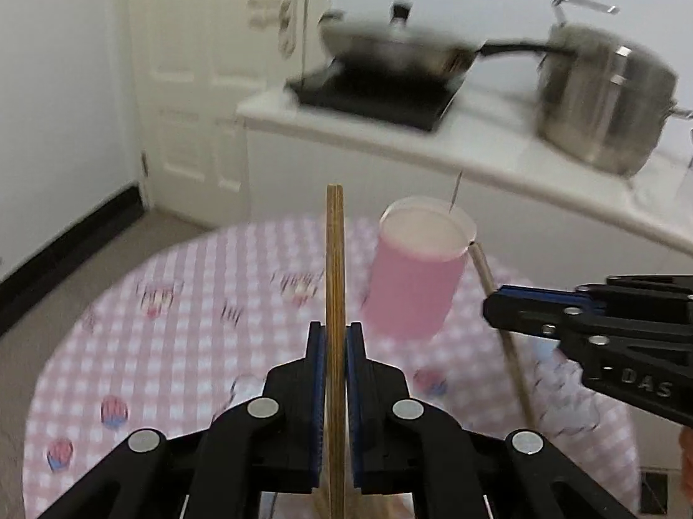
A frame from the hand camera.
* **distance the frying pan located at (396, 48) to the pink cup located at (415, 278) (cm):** 45
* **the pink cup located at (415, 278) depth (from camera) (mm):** 301
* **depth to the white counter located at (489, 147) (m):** 0.58
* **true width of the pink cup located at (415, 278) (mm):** 76
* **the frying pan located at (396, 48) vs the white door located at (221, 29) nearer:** frying pan
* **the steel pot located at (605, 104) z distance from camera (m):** 0.51
